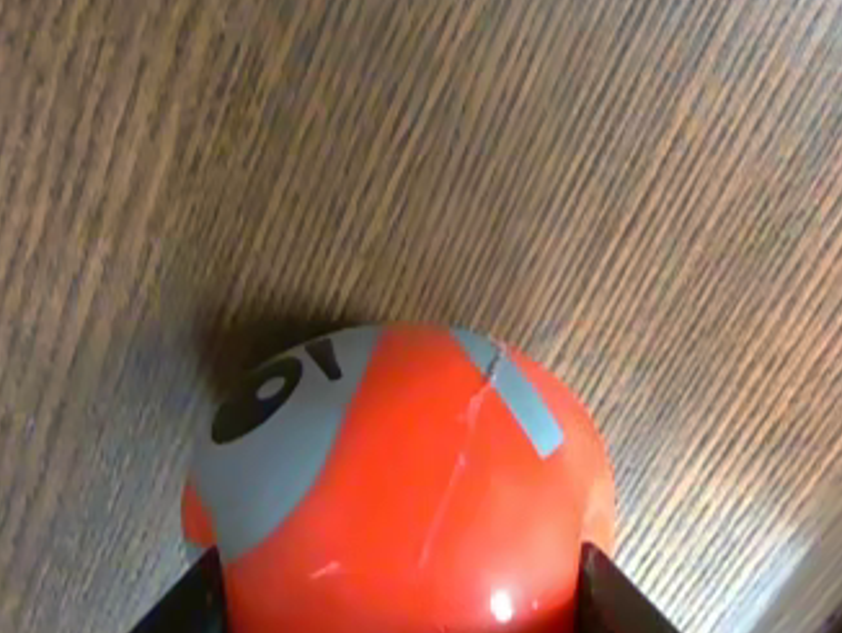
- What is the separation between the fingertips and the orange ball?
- 2.1 centimeters
